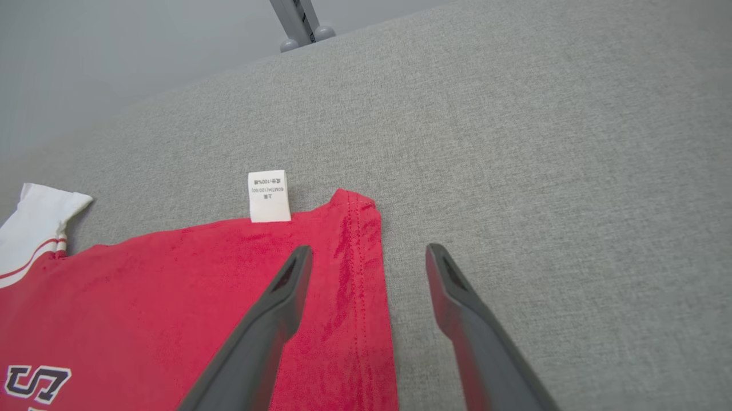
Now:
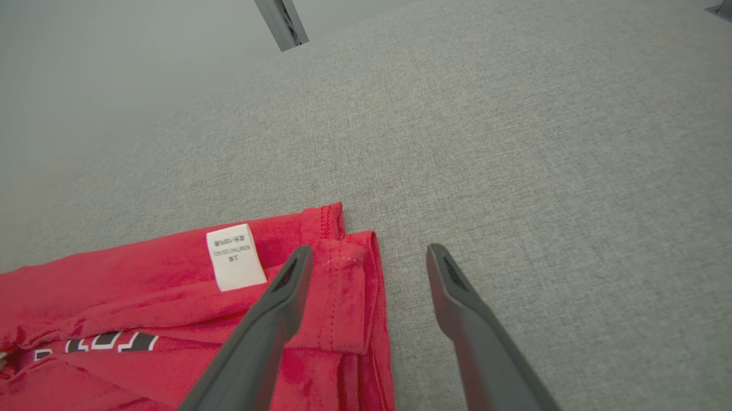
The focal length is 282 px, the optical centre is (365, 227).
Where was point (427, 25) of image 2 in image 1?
[473, 62]
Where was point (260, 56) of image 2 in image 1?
[258, 31]
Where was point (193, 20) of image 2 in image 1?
out of view
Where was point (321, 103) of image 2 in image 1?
[334, 173]
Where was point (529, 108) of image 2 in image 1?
[605, 245]
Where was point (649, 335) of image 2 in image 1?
out of view
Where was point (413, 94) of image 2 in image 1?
[453, 187]
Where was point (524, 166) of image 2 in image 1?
[592, 343]
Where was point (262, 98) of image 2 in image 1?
[259, 143]
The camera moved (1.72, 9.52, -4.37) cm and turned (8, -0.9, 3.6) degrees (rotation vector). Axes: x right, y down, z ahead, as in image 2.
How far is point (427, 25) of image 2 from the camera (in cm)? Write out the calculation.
In image 1: (473, 62)
Lens distortion: small
Without the rotation = (473, 62) rotated by (-8, 0.9, -3.6) degrees = (462, 104)
Disparity in y = 104 − 25 = 79 px
Pixels from centre = 104 − 227 = -123 px
Depth = (focal length × move down − pixels from centre × move ahead) / disparity = (282 × 9.52 − (-123) × (-4.37)) / 79 = (2684.64 − 537.51) / 79 = 2147.13 / 79 = 27.2 cm
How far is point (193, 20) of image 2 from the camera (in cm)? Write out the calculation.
In image 1: out of view, so can't triangulate
Depth ≈ 53.2 cm
